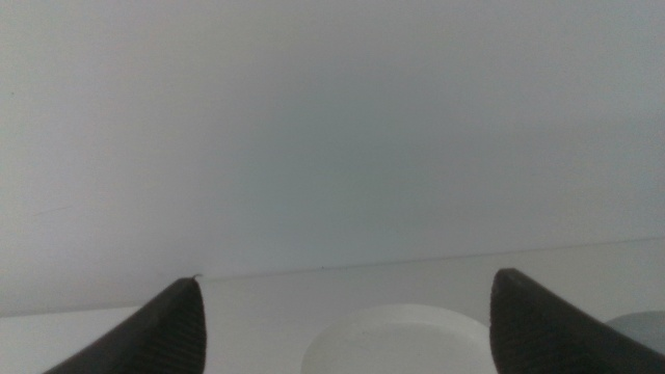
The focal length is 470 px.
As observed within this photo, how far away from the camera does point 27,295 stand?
66.8 cm

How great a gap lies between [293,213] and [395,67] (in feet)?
0.77

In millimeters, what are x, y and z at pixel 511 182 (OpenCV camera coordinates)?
(236, -10, 638)

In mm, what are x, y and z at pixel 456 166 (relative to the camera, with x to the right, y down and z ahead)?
(159, -30, 629)

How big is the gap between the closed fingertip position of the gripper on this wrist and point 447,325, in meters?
0.40

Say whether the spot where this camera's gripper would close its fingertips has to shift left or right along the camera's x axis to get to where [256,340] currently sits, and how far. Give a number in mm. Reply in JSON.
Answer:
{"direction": "left", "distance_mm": 91}

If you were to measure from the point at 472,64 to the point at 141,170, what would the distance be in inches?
17.50

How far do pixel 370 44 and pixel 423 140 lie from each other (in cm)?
14.1

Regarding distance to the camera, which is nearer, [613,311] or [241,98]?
[613,311]

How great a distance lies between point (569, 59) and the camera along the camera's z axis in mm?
590

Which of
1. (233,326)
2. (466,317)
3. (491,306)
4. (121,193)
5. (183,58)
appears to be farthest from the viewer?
(121,193)

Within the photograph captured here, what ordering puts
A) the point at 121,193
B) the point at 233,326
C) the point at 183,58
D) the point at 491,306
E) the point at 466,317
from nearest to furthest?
the point at 491,306, the point at 466,317, the point at 233,326, the point at 183,58, the point at 121,193

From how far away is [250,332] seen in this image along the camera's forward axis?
52.2cm

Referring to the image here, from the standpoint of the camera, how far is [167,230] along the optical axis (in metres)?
0.65

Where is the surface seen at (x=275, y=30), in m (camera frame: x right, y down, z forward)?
(-0.074, -0.191, 0.567)

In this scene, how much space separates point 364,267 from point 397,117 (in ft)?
0.69

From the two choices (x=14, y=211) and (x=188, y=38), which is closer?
(x=188, y=38)

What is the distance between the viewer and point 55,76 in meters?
0.57

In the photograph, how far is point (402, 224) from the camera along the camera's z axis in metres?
0.65

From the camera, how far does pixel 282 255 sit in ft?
2.18

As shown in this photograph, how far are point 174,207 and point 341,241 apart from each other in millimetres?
232

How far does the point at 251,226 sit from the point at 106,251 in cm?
20.3

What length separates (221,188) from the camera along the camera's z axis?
2.063ft

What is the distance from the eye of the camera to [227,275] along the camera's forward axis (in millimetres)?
671

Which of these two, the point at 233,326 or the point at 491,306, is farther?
the point at 233,326

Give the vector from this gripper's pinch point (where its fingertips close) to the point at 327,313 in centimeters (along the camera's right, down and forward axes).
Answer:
(-1.5, 11.5, 42.6)

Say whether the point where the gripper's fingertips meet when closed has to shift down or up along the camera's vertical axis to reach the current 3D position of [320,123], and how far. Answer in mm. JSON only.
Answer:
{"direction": "up", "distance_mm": 114}
